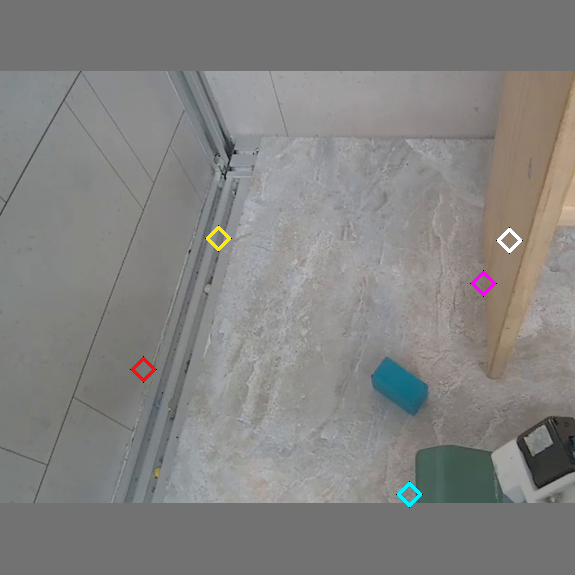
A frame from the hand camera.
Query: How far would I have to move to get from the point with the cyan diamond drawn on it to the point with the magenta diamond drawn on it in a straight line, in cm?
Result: 22.2
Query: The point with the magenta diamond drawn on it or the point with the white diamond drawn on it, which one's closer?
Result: point with the white diamond drawn on it
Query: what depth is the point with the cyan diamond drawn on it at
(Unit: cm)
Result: 36.7
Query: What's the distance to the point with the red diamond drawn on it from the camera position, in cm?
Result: 53.5
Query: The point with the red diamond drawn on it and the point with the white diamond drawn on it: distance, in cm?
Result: 39.5
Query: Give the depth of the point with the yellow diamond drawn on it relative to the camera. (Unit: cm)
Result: 60.0
